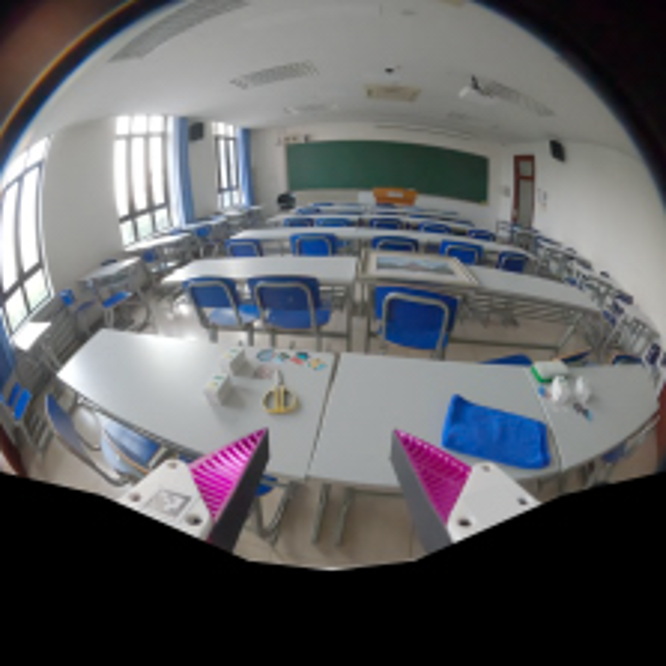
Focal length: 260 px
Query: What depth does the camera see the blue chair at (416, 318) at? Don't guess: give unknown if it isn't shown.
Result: Approx. 1.17 m
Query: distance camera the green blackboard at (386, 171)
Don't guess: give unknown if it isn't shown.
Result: Approx. 5.84 m
